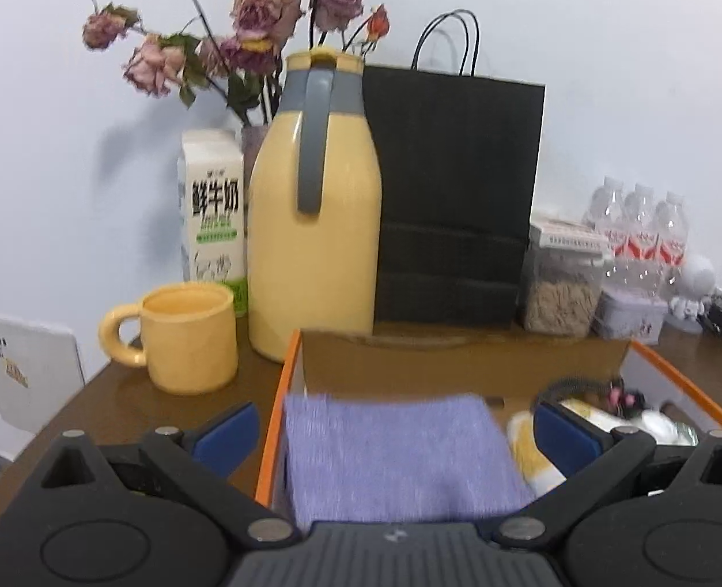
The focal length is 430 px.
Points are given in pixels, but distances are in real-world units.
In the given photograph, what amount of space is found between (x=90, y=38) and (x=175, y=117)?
220 mm

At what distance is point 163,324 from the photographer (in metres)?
0.34

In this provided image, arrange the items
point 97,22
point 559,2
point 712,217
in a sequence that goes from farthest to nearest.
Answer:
point 712,217, point 559,2, point 97,22

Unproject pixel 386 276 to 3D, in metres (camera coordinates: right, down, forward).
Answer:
(0.032, -0.022, 0.549)

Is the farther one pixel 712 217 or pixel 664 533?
pixel 712 217

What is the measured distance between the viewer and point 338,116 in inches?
15.06

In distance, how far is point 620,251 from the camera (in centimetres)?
57.2

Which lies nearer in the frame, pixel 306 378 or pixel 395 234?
pixel 306 378

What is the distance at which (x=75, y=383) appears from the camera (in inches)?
31.31

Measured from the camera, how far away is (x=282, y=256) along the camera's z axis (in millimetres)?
401

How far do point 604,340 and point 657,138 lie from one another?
17.15 inches

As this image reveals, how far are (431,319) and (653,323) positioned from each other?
33.1cm

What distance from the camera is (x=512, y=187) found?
0.50m

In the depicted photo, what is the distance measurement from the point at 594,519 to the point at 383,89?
0.52 m

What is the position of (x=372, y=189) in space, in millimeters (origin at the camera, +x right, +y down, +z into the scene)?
(10, -102, 415)

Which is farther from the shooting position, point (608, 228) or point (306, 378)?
point (608, 228)

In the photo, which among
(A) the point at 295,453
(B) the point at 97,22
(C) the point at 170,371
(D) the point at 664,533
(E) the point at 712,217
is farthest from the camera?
(E) the point at 712,217

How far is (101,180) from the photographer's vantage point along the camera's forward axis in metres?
0.65

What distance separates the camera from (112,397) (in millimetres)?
348

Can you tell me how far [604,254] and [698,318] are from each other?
0.33 m

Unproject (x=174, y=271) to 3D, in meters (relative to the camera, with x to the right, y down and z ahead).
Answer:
(-0.324, -0.038, 0.698)

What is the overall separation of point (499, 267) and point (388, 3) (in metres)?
0.42

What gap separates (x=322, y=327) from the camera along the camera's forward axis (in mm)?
425
